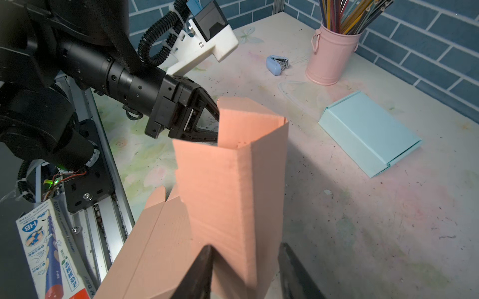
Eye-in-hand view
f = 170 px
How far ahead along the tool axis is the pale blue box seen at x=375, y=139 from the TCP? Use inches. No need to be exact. 9 inches
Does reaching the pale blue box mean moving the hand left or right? right
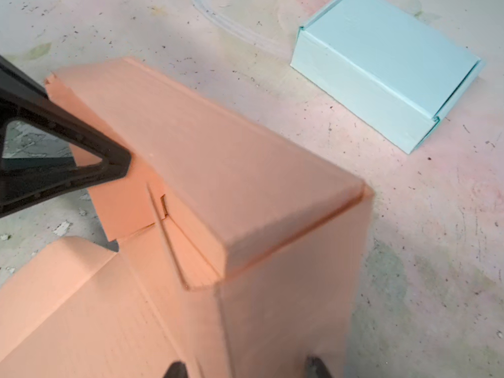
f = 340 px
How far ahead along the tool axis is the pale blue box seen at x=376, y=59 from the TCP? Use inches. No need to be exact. 11 inches
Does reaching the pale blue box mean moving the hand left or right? right
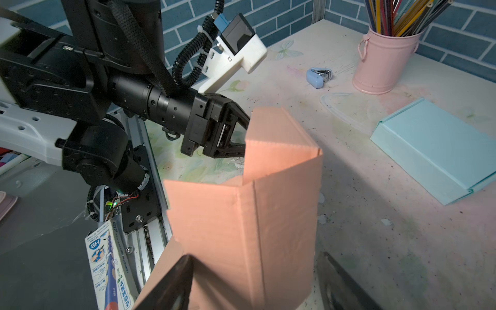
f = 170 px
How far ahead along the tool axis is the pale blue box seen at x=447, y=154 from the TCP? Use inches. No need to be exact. 7 inches
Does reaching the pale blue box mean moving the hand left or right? right
